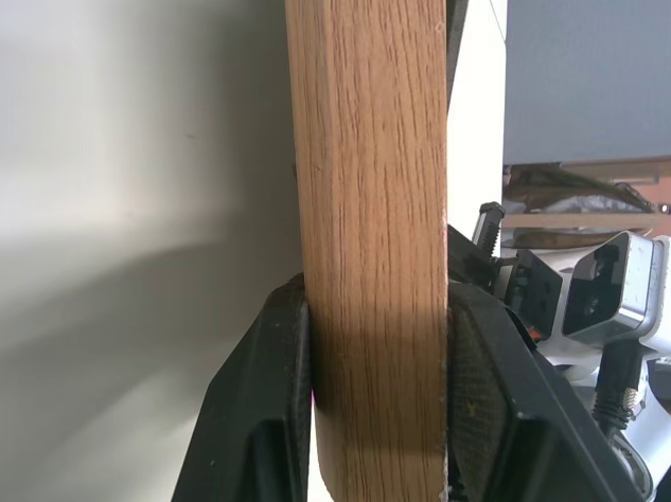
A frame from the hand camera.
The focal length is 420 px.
What's the depth to the point at (158, 396)? Answer: around 10.4 cm
Hey, which is nearer the camera, the point at (302, 322) or the point at (641, 317)? Answer: the point at (302, 322)
Is the point at (507, 340) further away from the camera than the point at (643, 321)? Answer: no
Next, the distance between the point at (643, 321) and the point at (641, 317). Answer: around 0.2 cm
In this picture, how far from the camera is the point at (346, 244)? Answer: around 7.3 cm
Compute the norm of the vector from the point at (346, 244) to the point at (302, 322). Answer: around 1.6 cm
